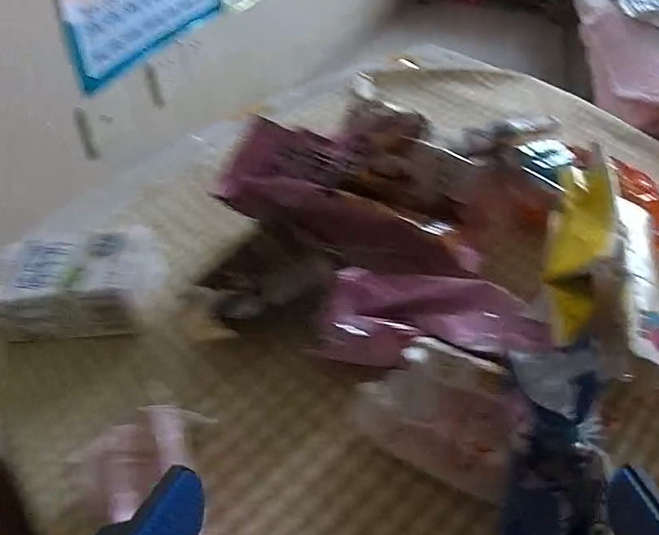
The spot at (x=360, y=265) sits 25.8cm from the camera.
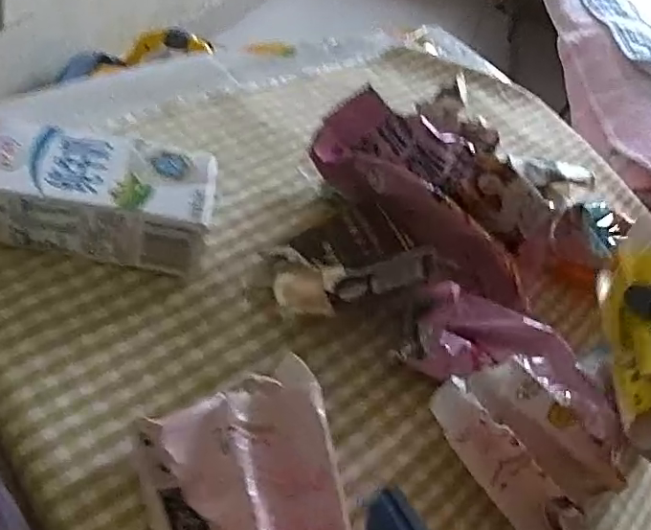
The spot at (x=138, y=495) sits 20.1cm from the camera.
